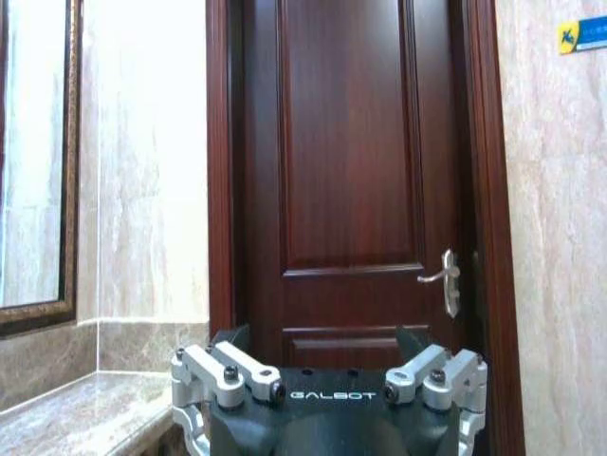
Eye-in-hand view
For pixel [89, 395] versus pixel [40, 62], closer to the camera is pixel [89, 395].
From the camera's viewpoint, the farther of pixel [43, 370] and pixel [454, 97] is pixel [454, 97].
Seen from the camera, pixel [177, 83] lies at a depth of 103.1 cm.
